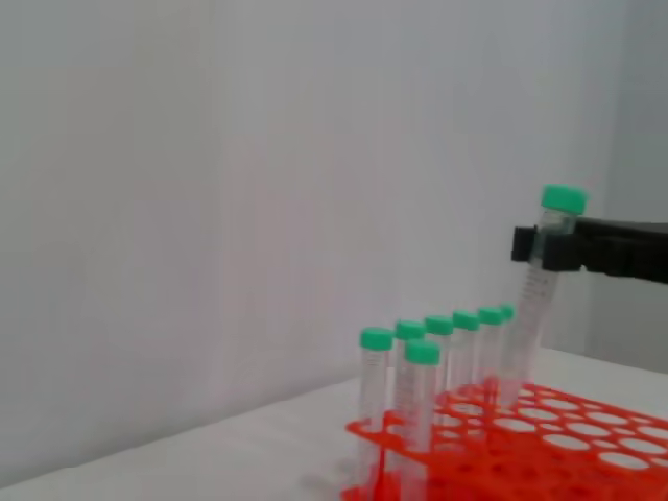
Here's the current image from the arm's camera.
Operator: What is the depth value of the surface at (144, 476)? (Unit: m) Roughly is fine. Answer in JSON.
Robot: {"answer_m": 0.44}
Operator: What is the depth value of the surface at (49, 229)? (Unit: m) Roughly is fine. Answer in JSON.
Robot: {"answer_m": 0.43}
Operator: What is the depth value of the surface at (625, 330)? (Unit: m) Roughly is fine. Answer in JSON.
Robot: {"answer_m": 1.19}
